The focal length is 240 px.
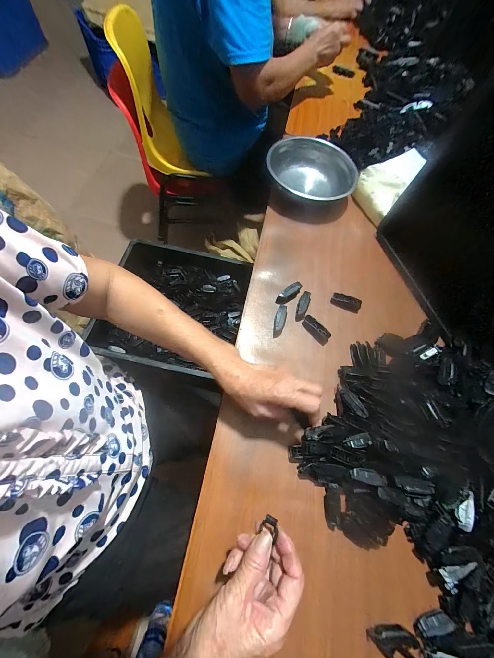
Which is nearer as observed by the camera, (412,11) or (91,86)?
(412,11)

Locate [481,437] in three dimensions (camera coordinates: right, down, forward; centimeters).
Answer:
(33.3, 15.4, 34.7)

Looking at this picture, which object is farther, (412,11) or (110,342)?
(412,11)

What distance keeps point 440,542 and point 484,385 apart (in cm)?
23.1

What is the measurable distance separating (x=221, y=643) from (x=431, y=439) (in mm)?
329

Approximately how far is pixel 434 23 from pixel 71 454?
2.195 metres

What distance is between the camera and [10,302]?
8.52 inches

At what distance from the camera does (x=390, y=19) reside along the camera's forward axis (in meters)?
1.255

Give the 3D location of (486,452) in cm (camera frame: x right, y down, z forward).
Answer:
(33.2, 17.2, 33.9)

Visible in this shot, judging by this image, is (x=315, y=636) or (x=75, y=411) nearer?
(x=75, y=411)

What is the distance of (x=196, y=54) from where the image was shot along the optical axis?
637 millimetres

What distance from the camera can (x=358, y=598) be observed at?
310 millimetres

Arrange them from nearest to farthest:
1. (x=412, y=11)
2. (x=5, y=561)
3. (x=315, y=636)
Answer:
(x=5, y=561)
(x=315, y=636)
(x=412, y=11)

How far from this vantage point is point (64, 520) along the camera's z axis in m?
0.255

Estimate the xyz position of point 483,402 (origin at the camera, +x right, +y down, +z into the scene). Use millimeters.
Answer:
(356, 110, 368)

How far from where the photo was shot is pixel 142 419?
0.425 metres

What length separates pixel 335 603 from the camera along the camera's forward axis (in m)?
0.305

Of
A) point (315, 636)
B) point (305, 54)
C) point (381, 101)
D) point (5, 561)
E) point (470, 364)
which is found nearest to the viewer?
point (5, 561)

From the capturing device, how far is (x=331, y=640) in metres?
0.290

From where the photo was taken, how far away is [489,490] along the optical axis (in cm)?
33.0

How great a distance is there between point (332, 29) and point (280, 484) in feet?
3.955

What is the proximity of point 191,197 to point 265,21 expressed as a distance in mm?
507

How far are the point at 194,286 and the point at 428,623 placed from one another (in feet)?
2.918
